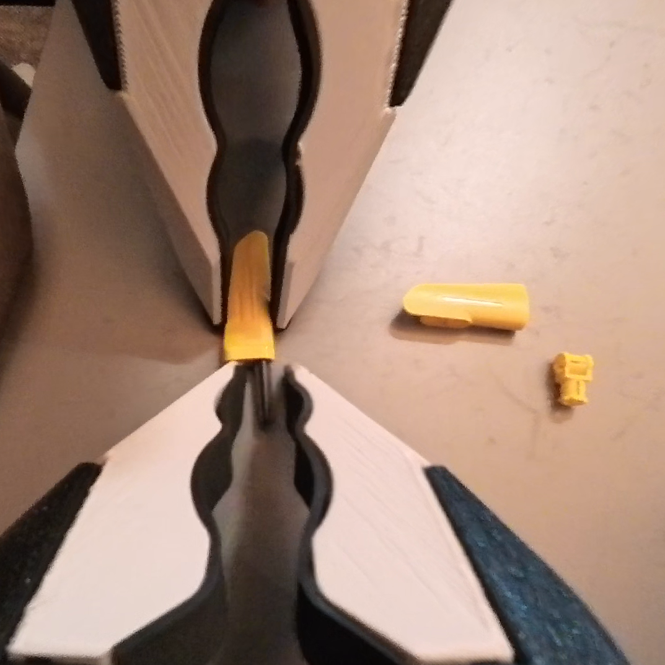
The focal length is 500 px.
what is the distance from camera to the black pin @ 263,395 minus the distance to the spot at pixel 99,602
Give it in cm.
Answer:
roughly 8.9 cm
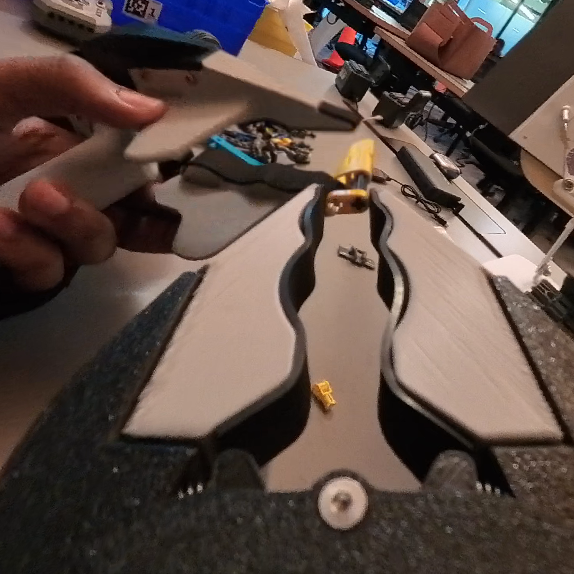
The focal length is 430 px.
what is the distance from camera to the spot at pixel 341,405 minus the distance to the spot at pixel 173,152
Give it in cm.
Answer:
roughly 11.5 cm
